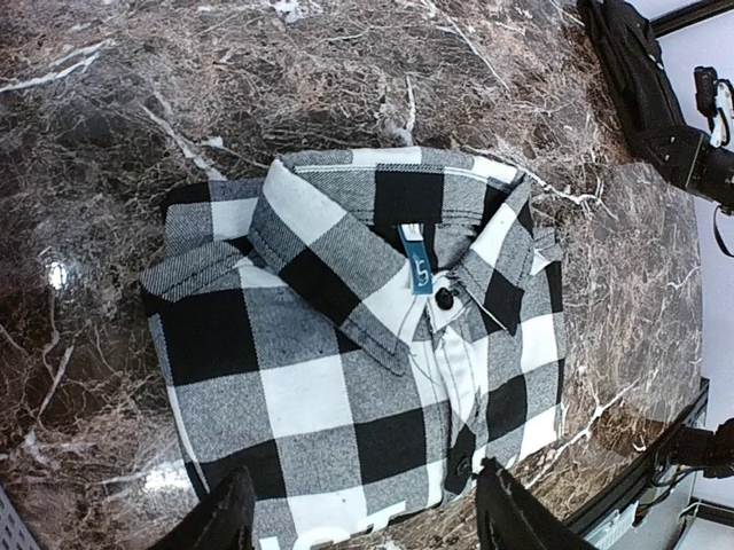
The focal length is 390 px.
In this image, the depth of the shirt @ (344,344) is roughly 17.9 cm.
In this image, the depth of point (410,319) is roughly 19.2 cm.
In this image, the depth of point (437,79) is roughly 26.1 cm.
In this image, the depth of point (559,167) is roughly 31.8 cm.
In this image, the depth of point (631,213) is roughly 38.0 cm.
